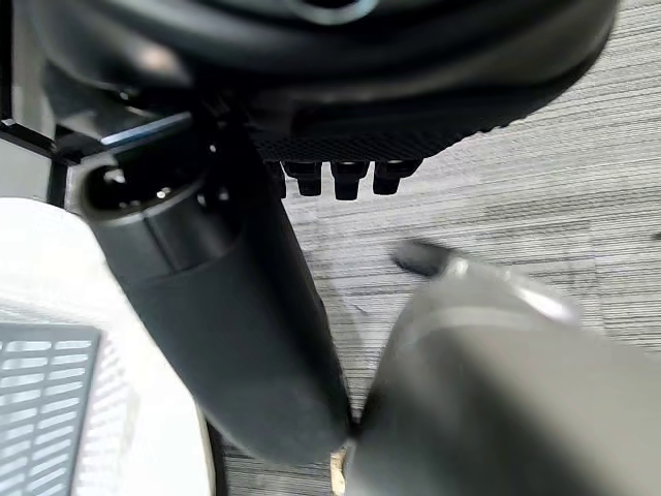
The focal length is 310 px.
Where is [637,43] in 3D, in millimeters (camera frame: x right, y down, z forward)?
(582, -404, 564)

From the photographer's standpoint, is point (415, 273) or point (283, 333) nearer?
point (283, 333)

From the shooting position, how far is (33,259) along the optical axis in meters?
0.392

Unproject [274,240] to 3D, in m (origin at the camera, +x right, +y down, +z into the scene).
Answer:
(-0.011, -0.004, 0.061)

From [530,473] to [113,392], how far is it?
1.280 ft

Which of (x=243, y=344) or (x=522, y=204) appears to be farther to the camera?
(x=522, y=204)

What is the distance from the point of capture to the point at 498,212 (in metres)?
0.589

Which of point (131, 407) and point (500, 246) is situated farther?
point (500, 246)

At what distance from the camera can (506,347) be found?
4.76 inches

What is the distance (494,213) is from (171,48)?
0.642 m

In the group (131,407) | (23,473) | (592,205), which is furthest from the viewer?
(592,205)

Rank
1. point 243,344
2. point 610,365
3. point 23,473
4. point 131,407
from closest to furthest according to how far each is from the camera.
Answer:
point 243,344 → point 610,365 → point 23,473 → point 131,407

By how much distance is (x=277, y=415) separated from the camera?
0.074 m

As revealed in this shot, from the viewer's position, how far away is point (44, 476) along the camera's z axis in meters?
0.272

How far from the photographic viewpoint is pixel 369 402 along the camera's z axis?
4.25 inches

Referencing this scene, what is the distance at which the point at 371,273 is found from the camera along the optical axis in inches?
25.13

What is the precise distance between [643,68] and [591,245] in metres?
0.351

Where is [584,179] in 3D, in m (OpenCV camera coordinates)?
(0.460, -0.143, 0.559)

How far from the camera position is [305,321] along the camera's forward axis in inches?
2.70

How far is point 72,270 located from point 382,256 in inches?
19.50

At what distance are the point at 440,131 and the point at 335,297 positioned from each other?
594mm

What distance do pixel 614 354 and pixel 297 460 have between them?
0.444 feet

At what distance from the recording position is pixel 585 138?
1.863 ft
